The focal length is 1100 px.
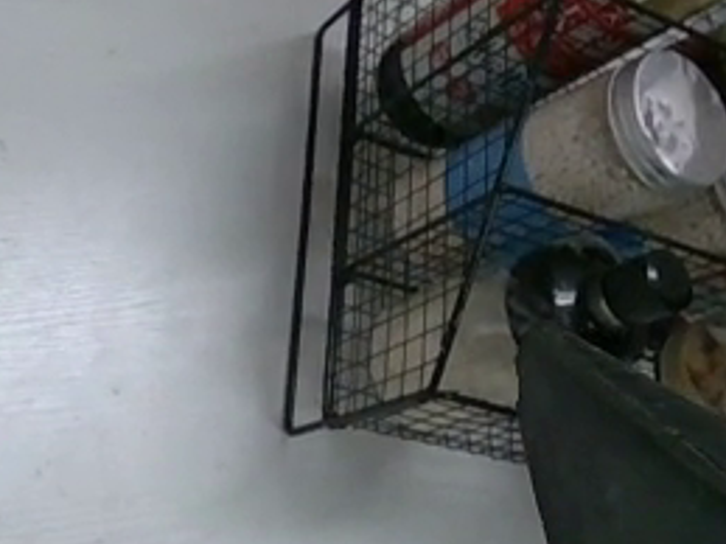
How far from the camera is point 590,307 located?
417 millimetres

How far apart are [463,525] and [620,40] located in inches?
9.71

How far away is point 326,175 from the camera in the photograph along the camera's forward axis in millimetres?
570

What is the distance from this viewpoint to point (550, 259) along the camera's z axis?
1.418 ft

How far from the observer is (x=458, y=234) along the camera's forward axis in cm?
46.9

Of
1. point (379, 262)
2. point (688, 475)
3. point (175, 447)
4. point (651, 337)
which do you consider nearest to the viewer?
point (688, 475)

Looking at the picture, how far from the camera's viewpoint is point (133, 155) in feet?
1.675

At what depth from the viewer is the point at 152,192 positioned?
1.677ft

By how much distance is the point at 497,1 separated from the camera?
0.479 metres

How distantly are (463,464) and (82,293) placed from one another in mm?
214

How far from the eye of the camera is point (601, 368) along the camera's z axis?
0.415ft

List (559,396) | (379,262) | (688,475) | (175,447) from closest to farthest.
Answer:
(688,475)
(559,396)
(175,447)
(379,262)

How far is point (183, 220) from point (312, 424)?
0.374 feet

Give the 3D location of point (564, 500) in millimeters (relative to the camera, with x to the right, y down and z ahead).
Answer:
(23, 27, 134)

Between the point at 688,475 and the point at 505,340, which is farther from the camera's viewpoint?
the point at 505,340

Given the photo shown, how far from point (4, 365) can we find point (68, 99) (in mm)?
131

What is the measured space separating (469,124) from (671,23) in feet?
0.362

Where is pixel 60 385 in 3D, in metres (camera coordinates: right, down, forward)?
(-0.130, 0.049, 0.460)

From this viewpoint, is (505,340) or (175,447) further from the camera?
(175,447)

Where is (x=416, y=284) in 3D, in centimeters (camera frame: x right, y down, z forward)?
(2.4, 0.6, 52.8)

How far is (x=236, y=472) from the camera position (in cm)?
49.5

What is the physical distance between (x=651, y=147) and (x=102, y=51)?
0.259 m
